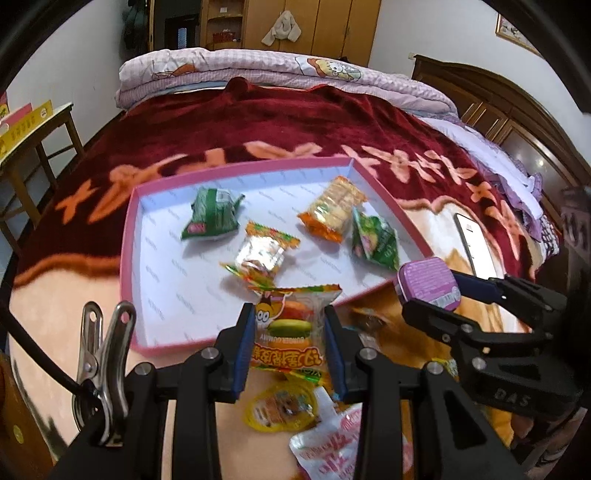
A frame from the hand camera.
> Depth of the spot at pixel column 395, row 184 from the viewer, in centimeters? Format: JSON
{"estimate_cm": 32.1}
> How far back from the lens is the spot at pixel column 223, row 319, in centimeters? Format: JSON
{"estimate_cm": 16.5}
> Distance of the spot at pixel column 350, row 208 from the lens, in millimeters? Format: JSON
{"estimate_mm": 227}
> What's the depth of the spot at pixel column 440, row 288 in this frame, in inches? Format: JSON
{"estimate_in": 5.3}
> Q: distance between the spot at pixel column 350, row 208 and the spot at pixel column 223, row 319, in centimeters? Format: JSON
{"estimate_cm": 16.4}
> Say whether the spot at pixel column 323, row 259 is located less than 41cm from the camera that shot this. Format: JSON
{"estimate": true}
